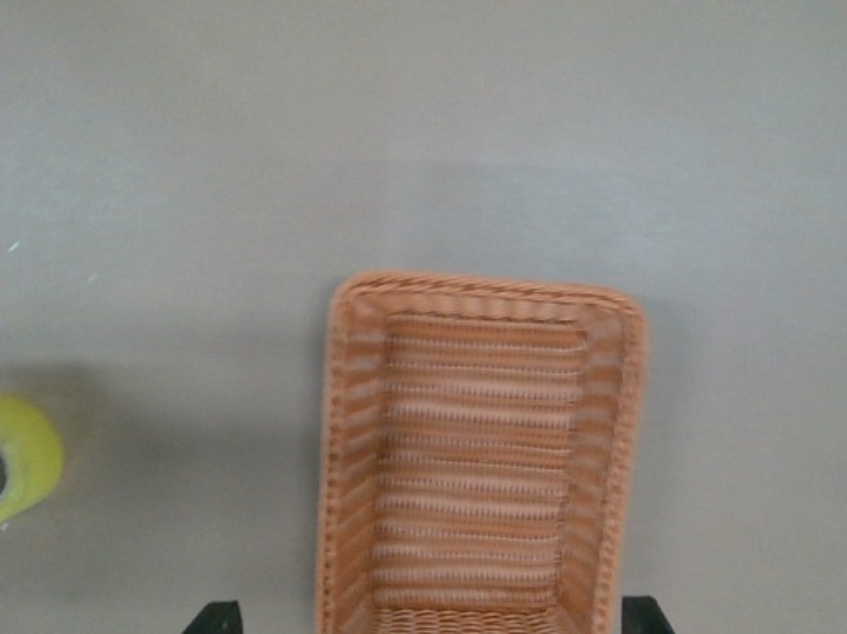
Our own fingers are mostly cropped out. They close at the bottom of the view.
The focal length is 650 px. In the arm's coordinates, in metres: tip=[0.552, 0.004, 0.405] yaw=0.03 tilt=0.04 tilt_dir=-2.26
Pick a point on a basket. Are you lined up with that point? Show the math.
Basket: at (484, 397)
Going straight down, the gripper lands at: (471, 378)
Gap right in the picture ≈ 0.011 m
Gap up in the picture ≈ -0.016 m
Picture right, in the arm's axes = (cos(yaw), sin(yaw)) = (cos(0.03), sin(0.03)) = (1.000, 0.030)
Picture up, in the arm's axes = (-sin(yaw), cos(yaw)) = (-0.030, 1.000)
Move = gap right × picture right + gap up × picture up = 0.011 × (1.000, 0.030) + (-0.016) × (-0.030, 1.000) = (0.011, -0.016) m
Goal = tip + move = (0.552, 0.004) + (0.011, -0.016) = (0.563, -0.012) m
Length of the move = √(0.011² + (-0.016)²) = 0.019 m
Lined up (within 0.02 m)? 0.019 < 0.02, so yes
